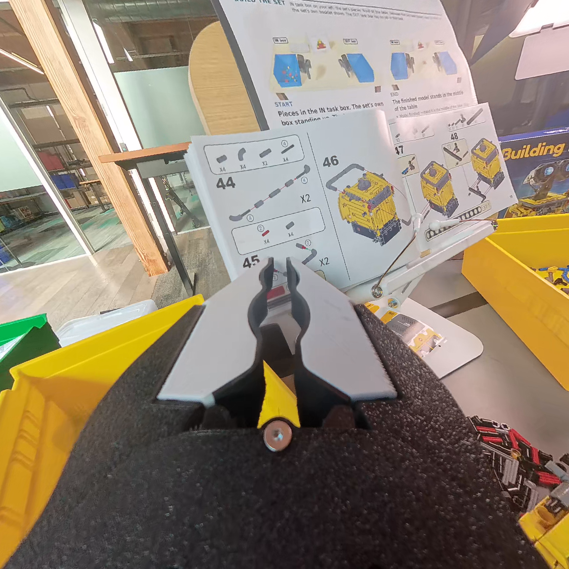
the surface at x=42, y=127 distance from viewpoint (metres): 3.8
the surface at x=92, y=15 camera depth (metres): 2.5
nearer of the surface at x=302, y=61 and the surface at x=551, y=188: surface at x=302, y=61
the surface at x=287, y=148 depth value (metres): 0.2
